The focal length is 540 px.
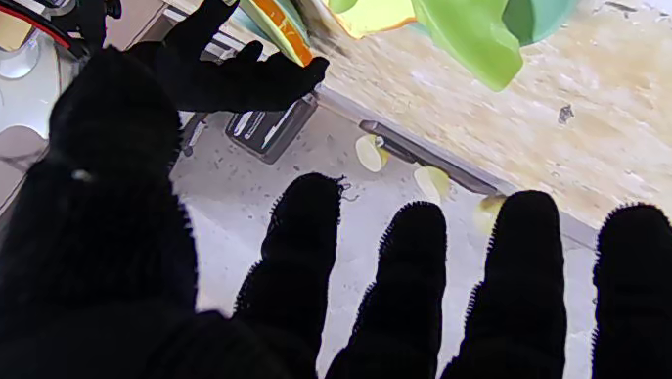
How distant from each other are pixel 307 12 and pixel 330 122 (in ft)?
0.843

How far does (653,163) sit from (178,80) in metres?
0.327

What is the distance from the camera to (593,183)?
38.9cm

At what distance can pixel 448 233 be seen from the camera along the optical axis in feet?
1.961

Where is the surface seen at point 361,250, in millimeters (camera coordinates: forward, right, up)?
(628, 30, -68)

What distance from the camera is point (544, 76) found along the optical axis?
0.283 metres

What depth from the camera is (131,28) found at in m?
0.826

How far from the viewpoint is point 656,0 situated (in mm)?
182

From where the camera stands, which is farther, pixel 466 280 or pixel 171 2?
pixel 171 2

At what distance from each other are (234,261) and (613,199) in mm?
441

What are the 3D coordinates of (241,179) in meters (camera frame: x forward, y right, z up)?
(0.696, -0.122, 0.015)

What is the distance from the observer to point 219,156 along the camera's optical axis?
2.338ft

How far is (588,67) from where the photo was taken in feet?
0.816

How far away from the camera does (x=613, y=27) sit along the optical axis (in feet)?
0.688

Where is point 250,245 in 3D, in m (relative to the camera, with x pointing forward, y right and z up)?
(0.672, -0.104, -0.067)

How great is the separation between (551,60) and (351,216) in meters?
0.400

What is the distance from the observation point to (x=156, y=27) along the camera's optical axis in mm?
811

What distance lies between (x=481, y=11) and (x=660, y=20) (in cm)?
6.5

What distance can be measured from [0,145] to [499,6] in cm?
80.6
